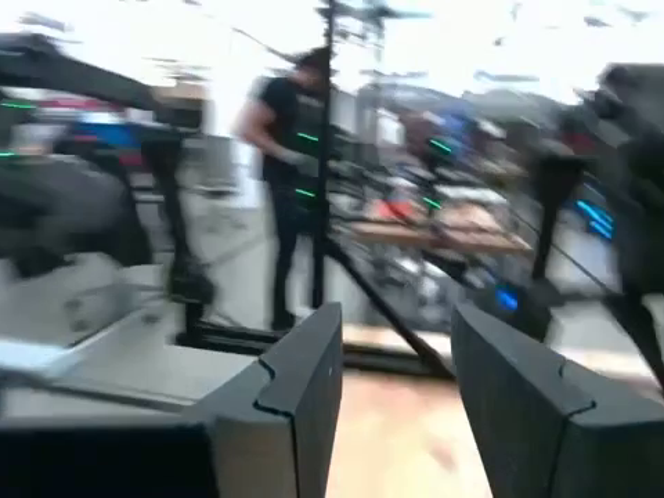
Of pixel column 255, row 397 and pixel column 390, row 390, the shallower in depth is pixel column 255, row 397.
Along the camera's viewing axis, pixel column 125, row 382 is 2.347 meters out.
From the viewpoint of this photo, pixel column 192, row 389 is 2.299 meters away.
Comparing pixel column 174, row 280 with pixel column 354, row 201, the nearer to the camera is pixel column 174, row 280.
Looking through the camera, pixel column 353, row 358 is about 0.816 meters away.
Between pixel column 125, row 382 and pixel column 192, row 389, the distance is 0.359 meters.
